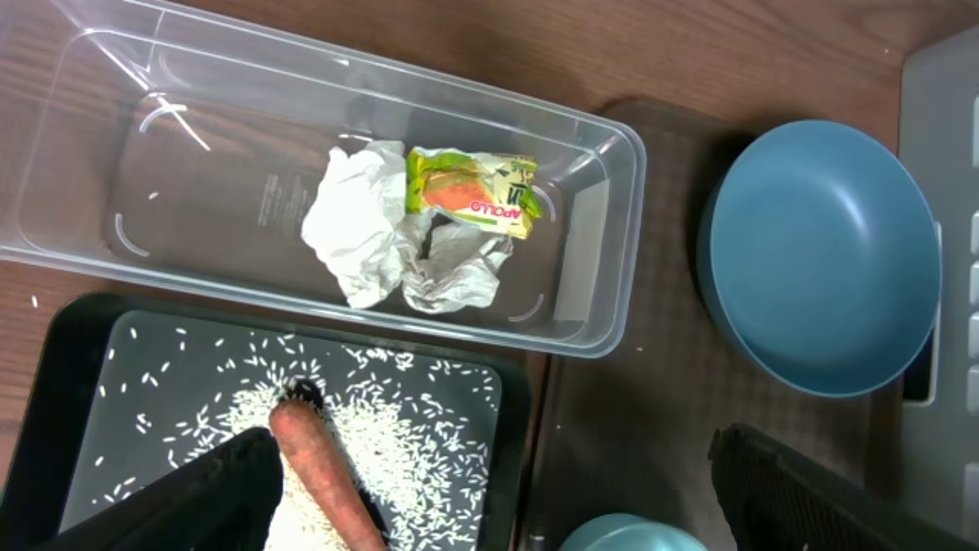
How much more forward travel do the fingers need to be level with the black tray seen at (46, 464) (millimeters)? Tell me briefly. Around 132 mm to go.
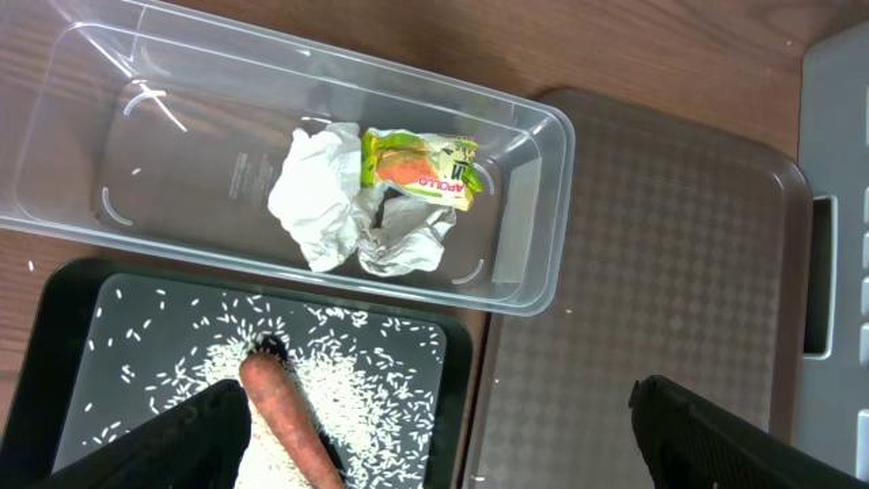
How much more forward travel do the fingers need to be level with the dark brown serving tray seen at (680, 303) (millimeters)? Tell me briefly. Around 261 mm to go.
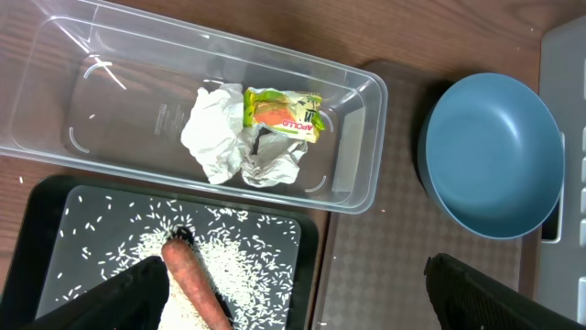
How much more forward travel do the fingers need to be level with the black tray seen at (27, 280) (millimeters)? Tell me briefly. Around 131 mm to go.
